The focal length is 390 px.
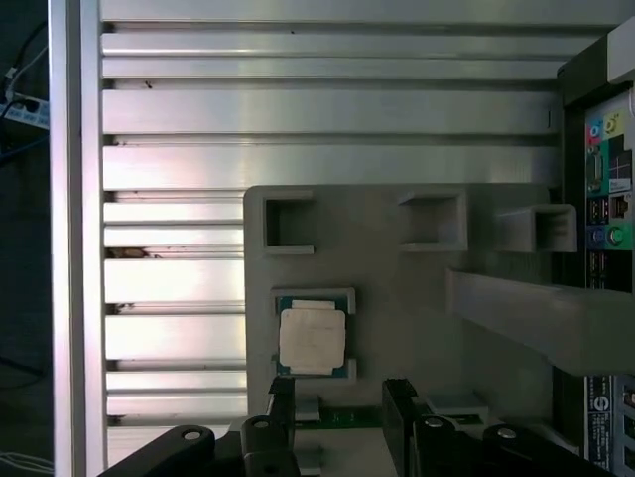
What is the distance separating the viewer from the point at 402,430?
0.115 m

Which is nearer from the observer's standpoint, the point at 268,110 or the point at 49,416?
the point at 268,110

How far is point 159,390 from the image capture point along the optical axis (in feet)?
0.916

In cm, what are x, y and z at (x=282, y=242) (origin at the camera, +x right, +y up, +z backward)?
(-2.4, 0.0, -27.3)

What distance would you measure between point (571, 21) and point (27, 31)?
1.340 m

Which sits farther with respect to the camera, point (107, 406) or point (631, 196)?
point (107, 406)

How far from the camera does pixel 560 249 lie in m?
0.248

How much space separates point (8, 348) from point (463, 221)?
4.325 feet

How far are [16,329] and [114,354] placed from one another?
3.562 ft

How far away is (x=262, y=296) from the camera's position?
0.894 feet

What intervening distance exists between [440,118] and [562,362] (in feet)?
0.631

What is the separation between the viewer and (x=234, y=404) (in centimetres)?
28.0

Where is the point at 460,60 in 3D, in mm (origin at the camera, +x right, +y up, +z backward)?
(104, 133, -283)

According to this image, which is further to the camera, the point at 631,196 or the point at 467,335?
the point at 467,335

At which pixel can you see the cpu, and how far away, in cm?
(313, 339), 25.9 cm

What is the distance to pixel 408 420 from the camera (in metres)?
0.116

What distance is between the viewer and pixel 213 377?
0.916ft

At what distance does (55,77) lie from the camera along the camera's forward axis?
27.3 cm
